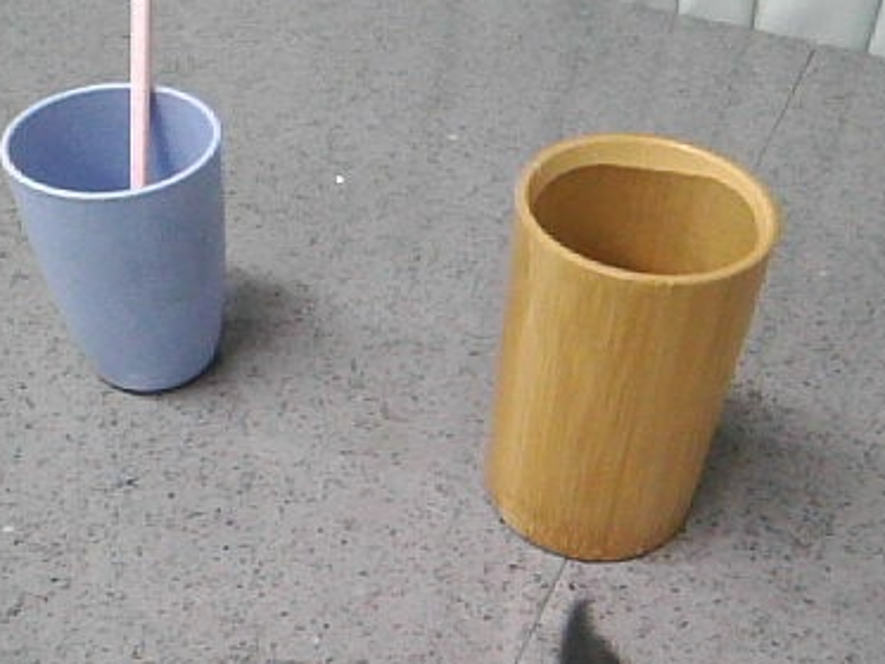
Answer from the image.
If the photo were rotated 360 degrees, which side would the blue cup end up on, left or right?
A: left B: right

A

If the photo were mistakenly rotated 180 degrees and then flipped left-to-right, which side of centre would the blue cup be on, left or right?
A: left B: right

A

